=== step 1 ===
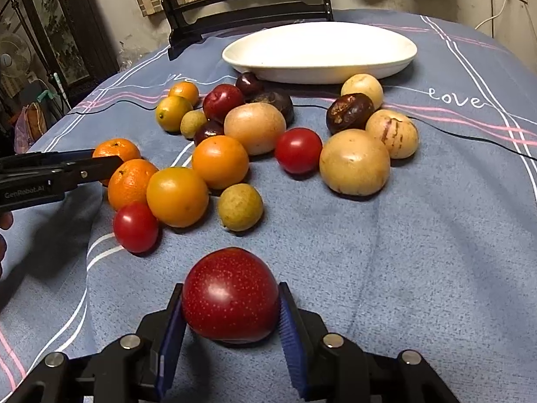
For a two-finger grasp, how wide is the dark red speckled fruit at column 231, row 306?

roughly 0.038m

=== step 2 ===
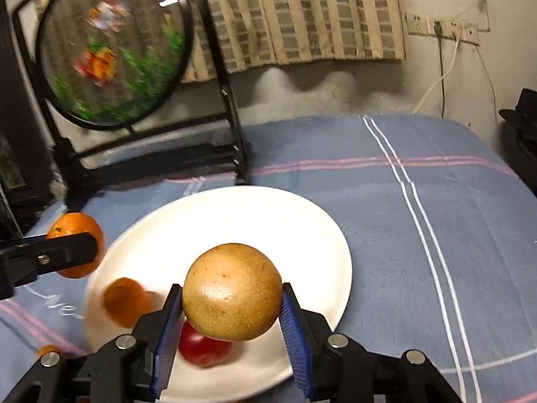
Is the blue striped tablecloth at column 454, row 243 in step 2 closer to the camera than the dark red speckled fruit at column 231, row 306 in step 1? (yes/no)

no

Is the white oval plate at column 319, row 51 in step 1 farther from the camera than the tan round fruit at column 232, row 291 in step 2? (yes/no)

yes

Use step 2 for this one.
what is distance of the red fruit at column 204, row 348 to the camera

roughly 0.166m

